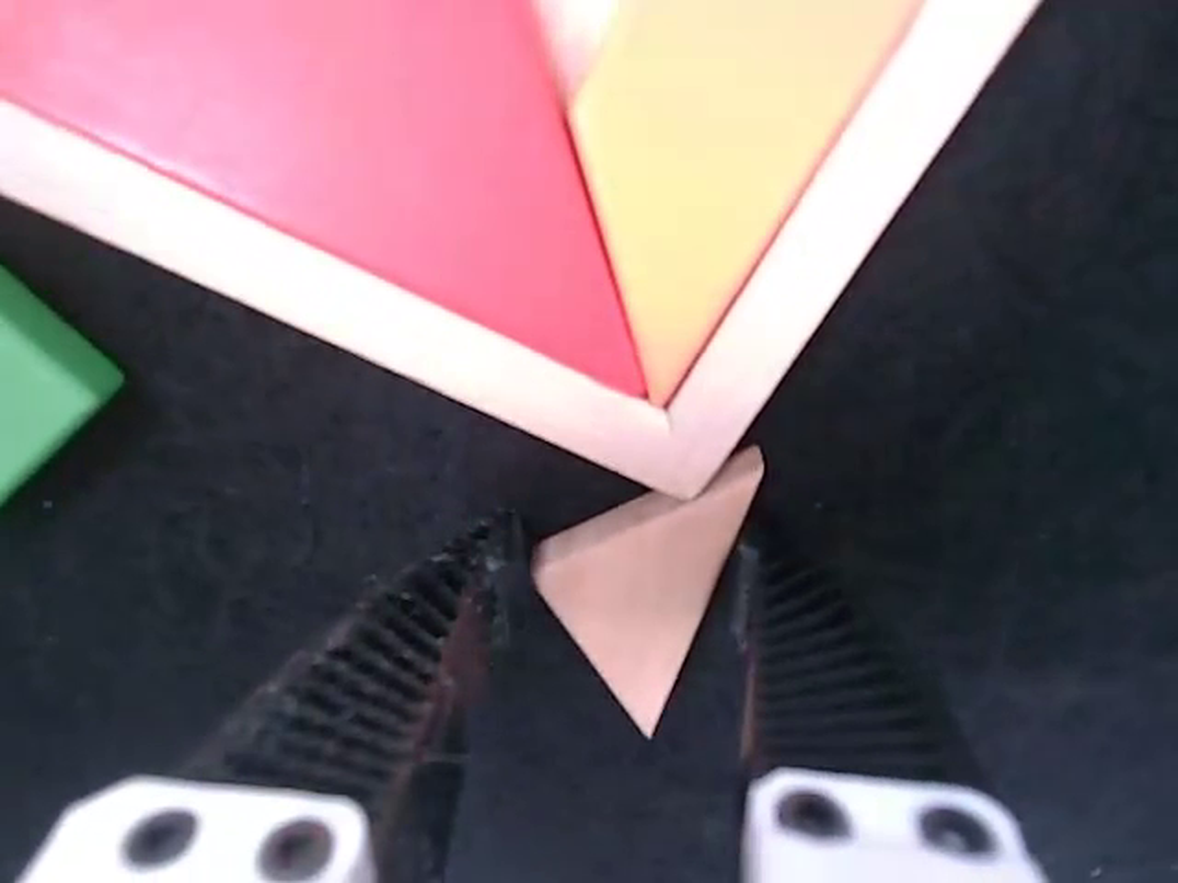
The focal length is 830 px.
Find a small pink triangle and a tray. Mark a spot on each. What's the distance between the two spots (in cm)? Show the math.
Small pink triangle: at (645, 598), depth ≈ 11.6 cm
Tray: at (367, 311), depth ≈ 9.6 cm
Offset across the image ≈ 5.0 cm
Depth offset = 11.6 - 9.6 = 2.0 cm
Distance = √(offset across the image² + depth offset²) = √(5.0² + 2.0²) = 5.4 cm
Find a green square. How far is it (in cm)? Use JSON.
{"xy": [37, 398], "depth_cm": 10.2}
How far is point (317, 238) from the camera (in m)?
0.09
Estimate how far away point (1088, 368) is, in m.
0.10
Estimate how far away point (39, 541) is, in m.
0.12
